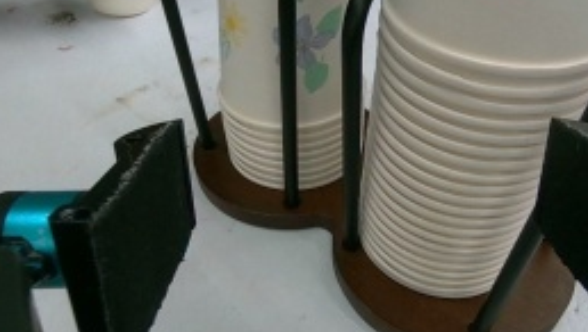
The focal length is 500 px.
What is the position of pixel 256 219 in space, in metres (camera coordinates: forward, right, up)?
(0.242, -0.018, -0.026)

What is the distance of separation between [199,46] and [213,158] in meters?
0.15

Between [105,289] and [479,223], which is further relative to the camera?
[479,223]

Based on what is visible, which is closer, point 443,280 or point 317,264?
point 443,280

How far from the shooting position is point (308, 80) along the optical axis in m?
0.21

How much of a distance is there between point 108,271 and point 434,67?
10.1 centimetres

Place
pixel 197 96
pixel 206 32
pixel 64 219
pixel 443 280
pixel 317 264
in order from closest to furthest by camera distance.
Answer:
pixel 64 219, pixel 443 280, pixel 317 264, pixel 197 96, pixel 206 32

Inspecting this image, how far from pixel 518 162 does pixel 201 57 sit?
274 mm

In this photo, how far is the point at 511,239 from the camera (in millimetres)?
176

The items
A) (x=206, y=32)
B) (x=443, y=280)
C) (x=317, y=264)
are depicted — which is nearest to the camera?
(x=443, y=280)

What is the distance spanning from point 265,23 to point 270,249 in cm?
10.3

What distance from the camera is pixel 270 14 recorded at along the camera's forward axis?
0.634 feet

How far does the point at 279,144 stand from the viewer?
22.8 centimetres

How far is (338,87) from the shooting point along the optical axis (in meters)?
0.22

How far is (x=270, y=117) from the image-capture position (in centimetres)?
22.0

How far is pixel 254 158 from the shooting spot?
0.24 metres

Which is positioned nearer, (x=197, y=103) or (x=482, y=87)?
(x=482, y=87)

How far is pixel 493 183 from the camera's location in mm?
152

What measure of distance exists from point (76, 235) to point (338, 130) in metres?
0.17

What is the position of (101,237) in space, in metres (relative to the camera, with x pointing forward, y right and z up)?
(0.071, -0.027, -0.010)

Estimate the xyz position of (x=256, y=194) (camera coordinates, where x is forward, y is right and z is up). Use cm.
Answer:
(24.7, -1.8, -1.4)

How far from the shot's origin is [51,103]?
1.091ft
